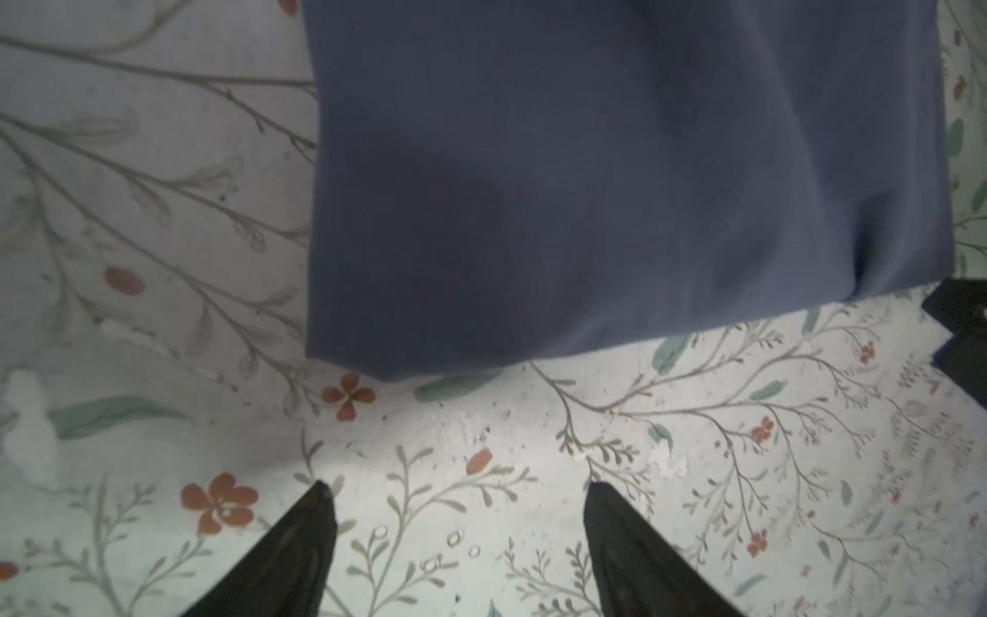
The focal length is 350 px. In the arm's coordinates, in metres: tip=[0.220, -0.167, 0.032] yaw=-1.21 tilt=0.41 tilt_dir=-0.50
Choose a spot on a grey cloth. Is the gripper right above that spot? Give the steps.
Grey cloth: pixel (594, 174)
Spot straight below the gripper: (438, 445)
Error right in the image ≈ 0.044 m
Error up in the image ≈ 0.084 m
Image right, in the arm's axes = (cos(yaw), sin(yaw)) = (cos(-1.21), sin(-1.21)) = (0.353, -0.936)
Image up, in the arm's axes = (-sin(yaw), cos(yaw)) = (0.936, 0.353)
Move = error right * image right + error up * image up = 0.044 * (0.353, -0.936) + 0.084 * (0.936, 0.353) = (0.094, -0.012) m
Target = tip + move = (0.220, -0.167) + (0.094, -0.012) = (0.314, -0.179) m
Length of the move = sqrt(0.094^2 + (-0.012)^2) = 0.095 m
Lined up (within 0.02 m)? 0.095 >= 0.02, so no
